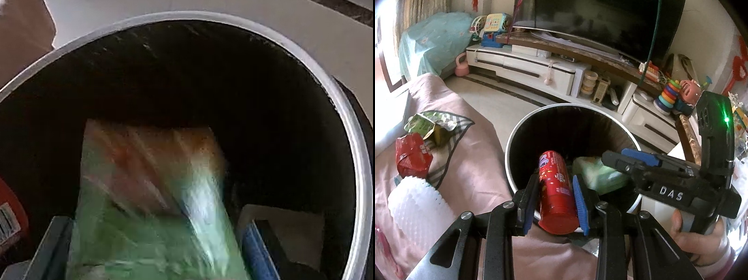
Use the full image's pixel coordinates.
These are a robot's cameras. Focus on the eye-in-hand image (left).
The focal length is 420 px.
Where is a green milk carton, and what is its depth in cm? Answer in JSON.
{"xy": [159, 258], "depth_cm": 9.6}
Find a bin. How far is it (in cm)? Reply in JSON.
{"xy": [360, 156], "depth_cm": 11.7}
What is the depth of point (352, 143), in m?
0.121
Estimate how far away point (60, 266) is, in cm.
9.4
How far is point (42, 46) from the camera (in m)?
0.398
